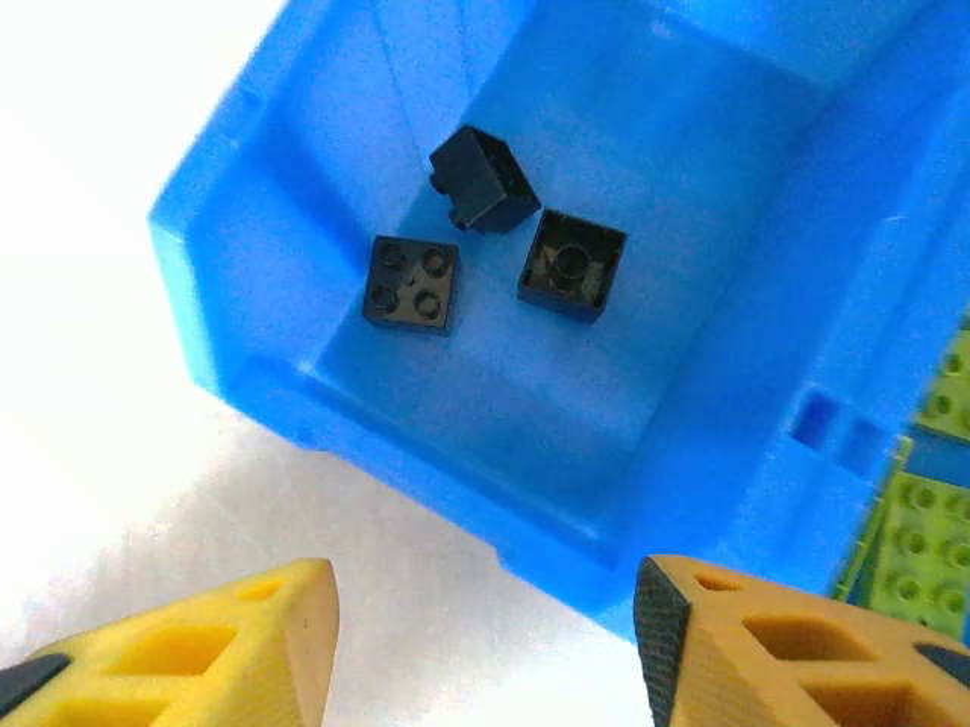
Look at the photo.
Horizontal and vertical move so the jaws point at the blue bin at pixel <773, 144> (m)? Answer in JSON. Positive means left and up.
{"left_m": -0.118, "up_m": 0.047}
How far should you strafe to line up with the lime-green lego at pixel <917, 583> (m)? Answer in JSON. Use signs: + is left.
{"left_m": -0.150}
